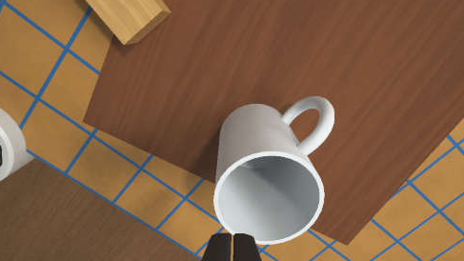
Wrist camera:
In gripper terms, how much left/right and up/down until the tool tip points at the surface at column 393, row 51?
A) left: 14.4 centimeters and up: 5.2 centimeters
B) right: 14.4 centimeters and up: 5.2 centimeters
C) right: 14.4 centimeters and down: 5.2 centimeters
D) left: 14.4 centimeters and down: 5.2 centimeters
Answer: B) right: 14.4 centimeters and up: 5.2 centimeters
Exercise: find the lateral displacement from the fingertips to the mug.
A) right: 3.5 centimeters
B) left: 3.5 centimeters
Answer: A) right: 3.5 centimeters
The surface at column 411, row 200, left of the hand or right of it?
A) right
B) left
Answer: A) right
